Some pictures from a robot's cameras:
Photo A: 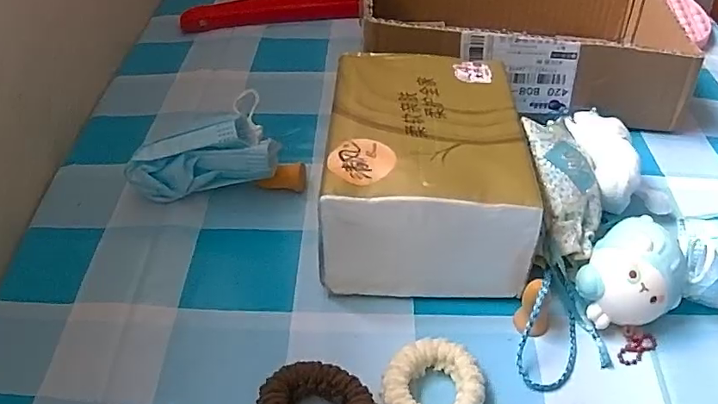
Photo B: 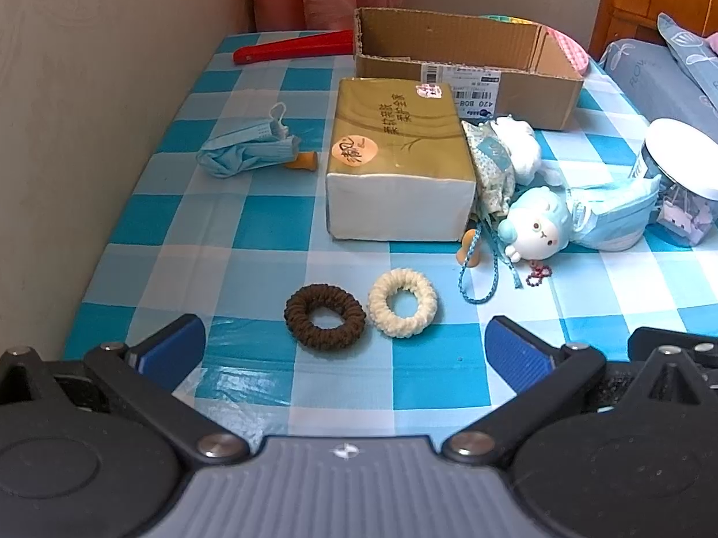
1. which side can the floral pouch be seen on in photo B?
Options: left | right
right
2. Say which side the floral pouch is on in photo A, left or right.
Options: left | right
right
